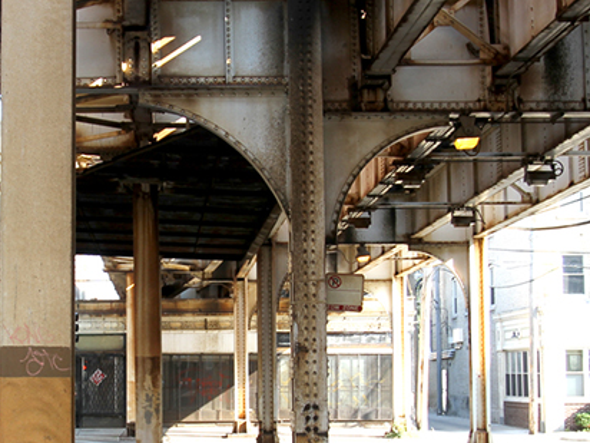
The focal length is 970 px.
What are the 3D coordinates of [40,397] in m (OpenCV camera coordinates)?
(-1.66, 1.15, 6.18)

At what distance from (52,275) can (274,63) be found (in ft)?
27.4

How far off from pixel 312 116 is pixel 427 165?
722cm

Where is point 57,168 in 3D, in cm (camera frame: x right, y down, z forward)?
(-161, -36, 654)

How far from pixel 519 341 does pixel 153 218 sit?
26.2 meters

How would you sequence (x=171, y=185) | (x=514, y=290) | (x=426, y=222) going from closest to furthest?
(x=171, y=185), (x=426, y=222), (x=514, y=290)

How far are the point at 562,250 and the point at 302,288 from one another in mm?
28538

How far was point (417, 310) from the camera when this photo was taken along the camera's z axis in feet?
159

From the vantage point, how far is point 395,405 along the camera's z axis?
3830 centimetres

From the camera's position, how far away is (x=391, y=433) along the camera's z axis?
35.7 meters

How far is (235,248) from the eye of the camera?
30.9m

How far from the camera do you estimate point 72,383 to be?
647 centimetres

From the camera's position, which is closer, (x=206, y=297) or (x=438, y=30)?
(x=438, y=30)

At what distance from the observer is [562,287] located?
40.3m

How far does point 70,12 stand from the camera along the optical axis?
6778 millimetres

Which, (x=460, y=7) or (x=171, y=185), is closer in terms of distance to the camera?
(x=460, y=7)

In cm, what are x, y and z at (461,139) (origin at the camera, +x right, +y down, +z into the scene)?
(252, -123, 1544)

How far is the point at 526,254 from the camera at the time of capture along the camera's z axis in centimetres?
4165

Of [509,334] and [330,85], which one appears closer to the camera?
[330,85]

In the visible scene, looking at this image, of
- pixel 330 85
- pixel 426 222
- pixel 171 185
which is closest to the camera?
pixel 330 85

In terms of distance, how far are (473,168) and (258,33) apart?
1014 cm

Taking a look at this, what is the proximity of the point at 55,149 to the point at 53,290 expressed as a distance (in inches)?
38.4

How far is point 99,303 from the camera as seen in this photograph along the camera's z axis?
4286 cm
